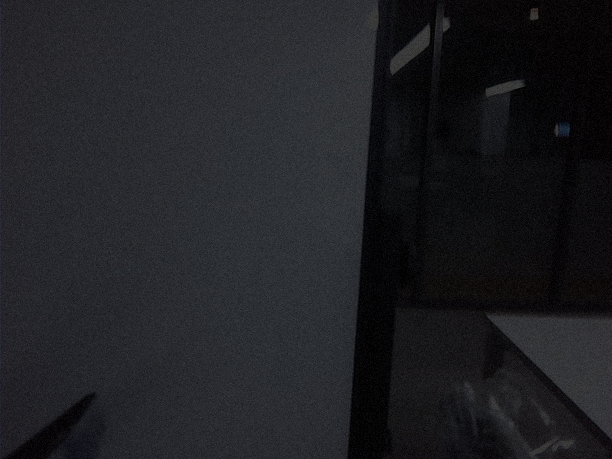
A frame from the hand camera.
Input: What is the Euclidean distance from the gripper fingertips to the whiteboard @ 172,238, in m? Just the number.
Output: 0.349
